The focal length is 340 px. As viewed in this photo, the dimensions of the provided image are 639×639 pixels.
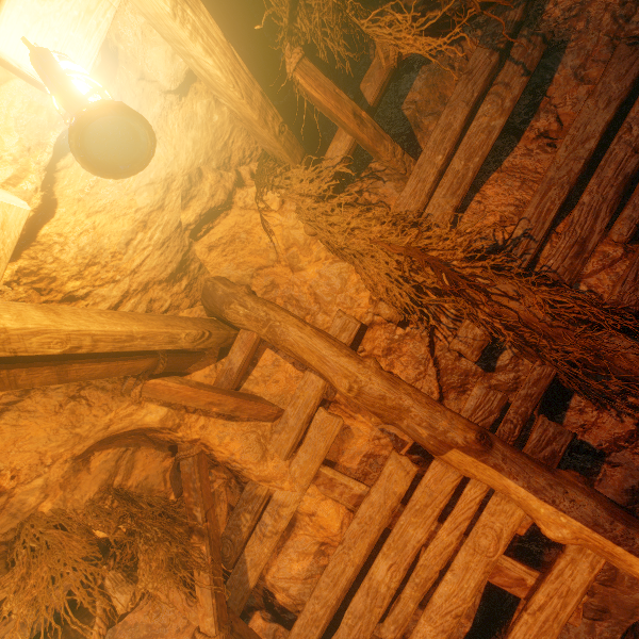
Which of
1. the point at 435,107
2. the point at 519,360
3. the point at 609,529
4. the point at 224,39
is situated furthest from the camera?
the point at 435,107

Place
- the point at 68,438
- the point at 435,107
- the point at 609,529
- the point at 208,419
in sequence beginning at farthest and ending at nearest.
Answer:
1. the point at 435,107
2. the point at 208,419
3. the point at 68,438
4. the point at 609,529

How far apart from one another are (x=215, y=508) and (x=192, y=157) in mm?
3172

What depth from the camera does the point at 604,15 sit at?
273cm

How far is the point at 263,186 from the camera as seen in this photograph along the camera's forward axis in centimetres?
283

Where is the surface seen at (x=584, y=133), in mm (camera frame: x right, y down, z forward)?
(2035, -1432, 2540)

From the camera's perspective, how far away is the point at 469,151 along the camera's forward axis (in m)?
2.81

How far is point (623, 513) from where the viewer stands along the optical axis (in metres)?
2.17

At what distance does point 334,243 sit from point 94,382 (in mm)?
2072

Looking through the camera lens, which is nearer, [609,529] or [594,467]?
[609,529]

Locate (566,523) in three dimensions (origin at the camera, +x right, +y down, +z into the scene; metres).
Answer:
(1.61, 1.32, 2.21)

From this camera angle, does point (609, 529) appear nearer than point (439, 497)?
Yes

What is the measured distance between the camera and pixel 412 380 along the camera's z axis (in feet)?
10.1

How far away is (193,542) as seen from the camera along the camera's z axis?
284 cm

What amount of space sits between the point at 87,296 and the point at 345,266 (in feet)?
6.50

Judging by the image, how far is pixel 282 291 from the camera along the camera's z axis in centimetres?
341

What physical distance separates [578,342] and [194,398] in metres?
2.87

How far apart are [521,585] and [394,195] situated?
3.38 meters

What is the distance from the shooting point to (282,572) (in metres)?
3.30

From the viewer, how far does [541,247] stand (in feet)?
8.65

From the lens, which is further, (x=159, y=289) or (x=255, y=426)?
(x=255, y=426)

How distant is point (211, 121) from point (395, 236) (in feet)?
5.21

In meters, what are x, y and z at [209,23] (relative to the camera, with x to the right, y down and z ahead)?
(-0.53, -1.42, 1.62)
